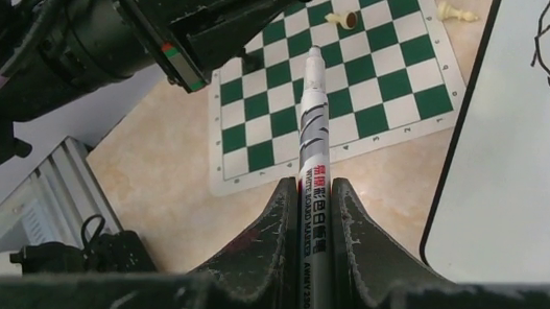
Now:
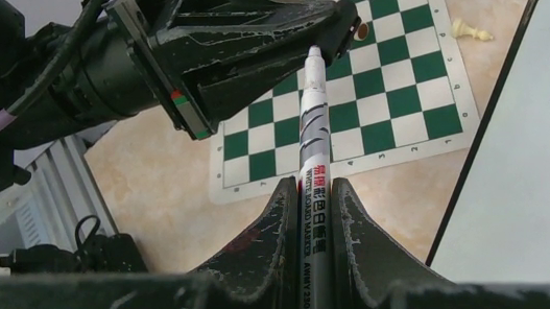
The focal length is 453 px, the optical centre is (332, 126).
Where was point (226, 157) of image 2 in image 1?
[225, 150]
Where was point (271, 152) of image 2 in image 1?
[269, 143]
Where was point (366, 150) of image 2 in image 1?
[361, 134]
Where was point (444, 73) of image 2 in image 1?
[432, 55]
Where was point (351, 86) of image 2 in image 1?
[343, 73]
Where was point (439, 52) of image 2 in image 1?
[427, 35]
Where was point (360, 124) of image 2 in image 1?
[353, 110]
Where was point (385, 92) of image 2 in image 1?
[376, 77]
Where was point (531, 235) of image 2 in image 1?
[520, 198]
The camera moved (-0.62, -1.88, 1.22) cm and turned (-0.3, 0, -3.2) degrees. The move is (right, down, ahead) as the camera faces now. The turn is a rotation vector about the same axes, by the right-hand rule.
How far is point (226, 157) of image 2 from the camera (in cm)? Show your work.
Match in image 1: (225, 150)
Lens distortion: small
Corrected for the turn = (225, 150) rotated by (0.3, 0, 3.2) degrees = (224, 142)
Disparity in y = 142 − 157 = -15 px
Pixels from centre = 142 − 126 = 16 px
Depth = (focal length × move down − pixels from centre × move ahead) / disparity = (453 × (-1.88) − 16 × 1.22) / (-15) = (-851.64 − 19.52) / (-15) = -871.16 / (-15) = 58.1 cm
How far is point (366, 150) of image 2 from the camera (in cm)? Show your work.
Match in image 1: (361, 134)
Lens distortion: small
Corrected for the turn = (361, 134) rotated by (0.3, 0, 3.2) degrees = (361, 133)
Disparity in y = 133 − 150 = -17 px
Pixels from centre = 133 − 126 = 7 px
Depth = (focal length × move down − pixels from centre × move ahead) / disparity = (453 × (-1.88) − 7 × 1.22) / (-17) = (-851.64 − 8.54) / (-17) = -860.18 / (-17) = 50.6 cm
